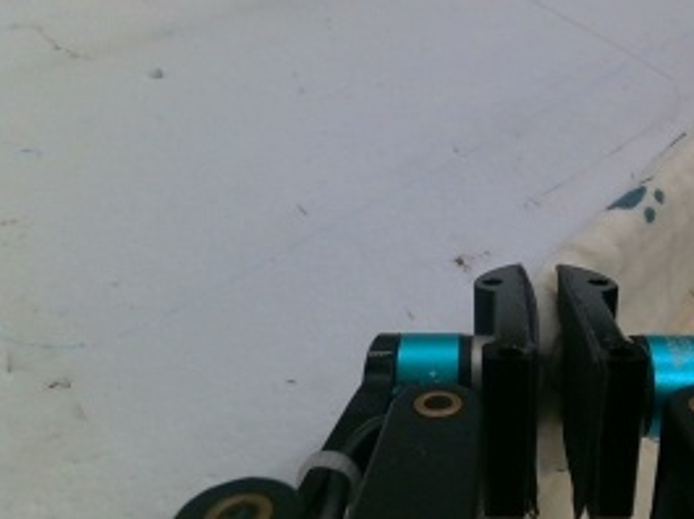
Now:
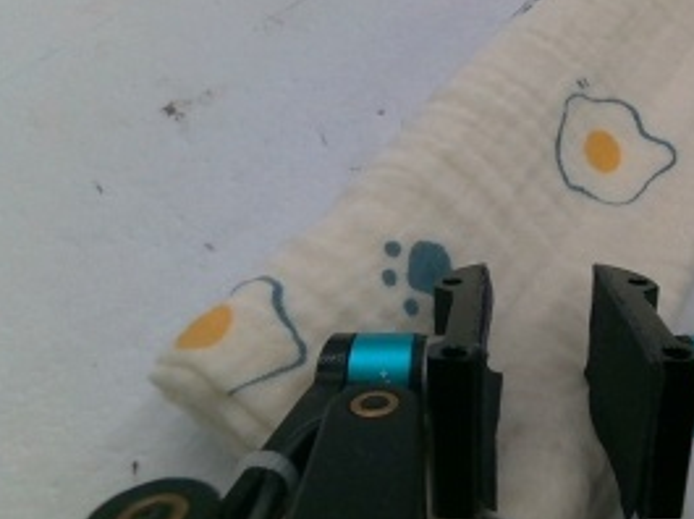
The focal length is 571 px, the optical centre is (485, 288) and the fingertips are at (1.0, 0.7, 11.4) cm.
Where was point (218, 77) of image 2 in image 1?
[494, 241]
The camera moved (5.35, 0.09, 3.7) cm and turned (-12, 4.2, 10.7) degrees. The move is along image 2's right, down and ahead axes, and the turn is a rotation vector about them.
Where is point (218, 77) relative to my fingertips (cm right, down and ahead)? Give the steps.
In image 1: (494, 241)
Lens distortion: small
Corrected for the turn = (494, 241) rotated by (12, -4.2, -10.7) degrees = (431, 120)
Parallax in x = 431 - 218 = 213 px
Pixels from centre = 431 - 485 = -54 px
Depth = (focal length × move right - pixels from centre × move ahead) / parallax = (571 × 5.35 - (-54) × 3.7) / 213 = (3054.85 - (-199.8)) / 213 = 3254.65 / 213 = 15.3 cm
Right of the camera = (x - centre x) × depth / focal length = (218 - 485) × 15.3 / 571 = -7.2 cm
Down from the camera = (y - centre y) × depth / focal length = (77 - 288) × 15.3 / 571 = -5.7 cm
Offset = (right, down, depth) - fingertips = (-7.2, -5.7, 15.3) - (1.0, 0.7, 11.4) = (-8.2, -6.4, 3.9) cm
Between the fingers? no
